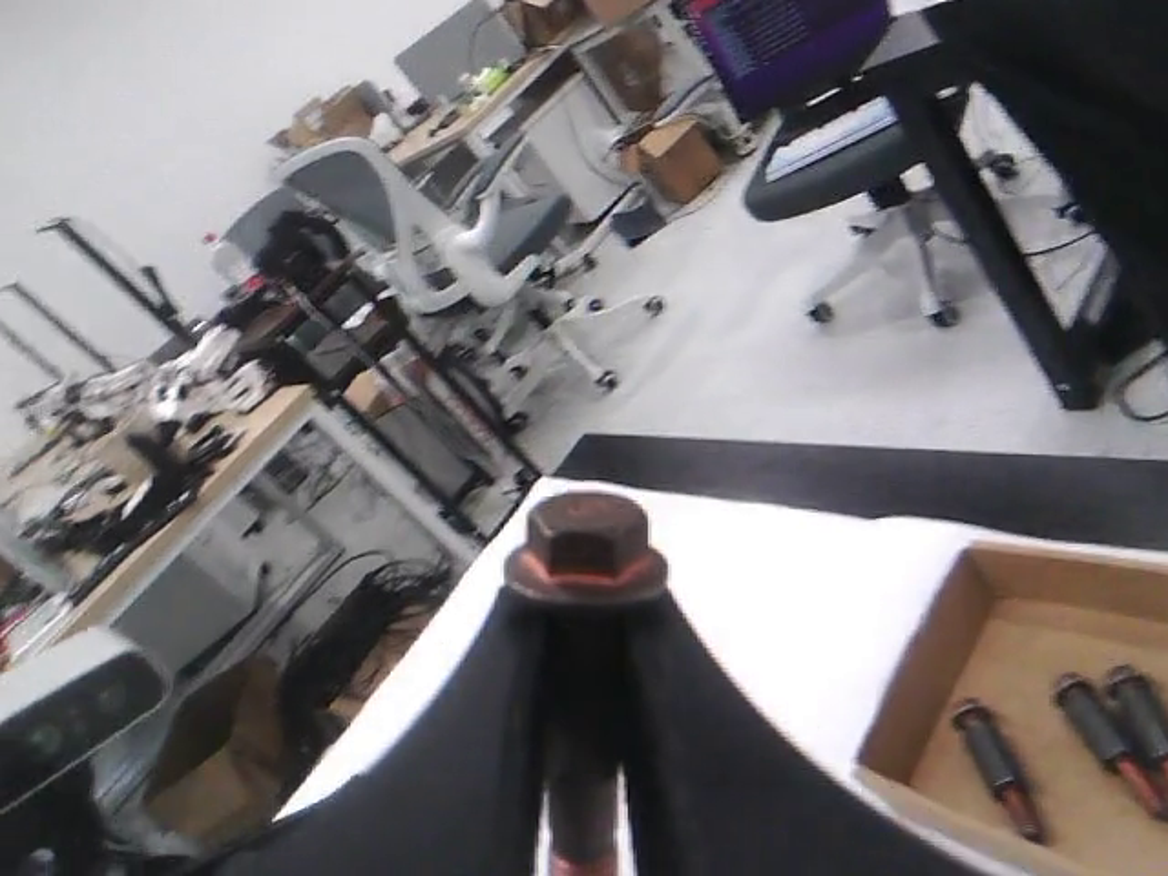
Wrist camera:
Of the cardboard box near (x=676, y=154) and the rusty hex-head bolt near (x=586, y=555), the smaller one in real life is the rusty hex-head bolt.
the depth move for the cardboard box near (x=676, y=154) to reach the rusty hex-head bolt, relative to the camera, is closer
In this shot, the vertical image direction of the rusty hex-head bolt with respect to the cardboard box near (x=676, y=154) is down.
